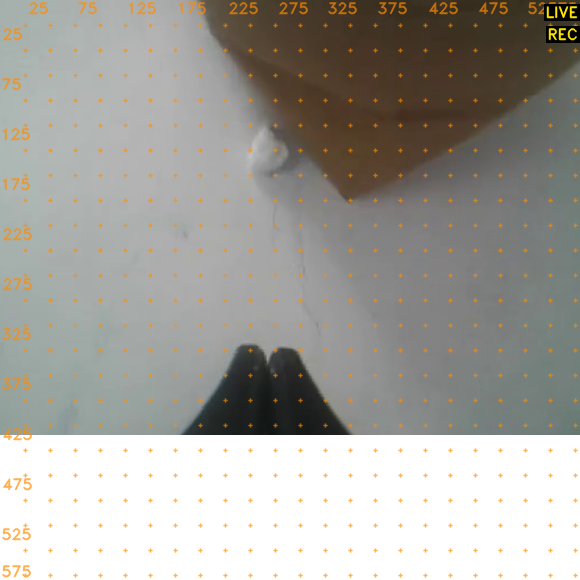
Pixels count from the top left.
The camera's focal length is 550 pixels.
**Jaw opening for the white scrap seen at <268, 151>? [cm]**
Close to 2.1 cm.

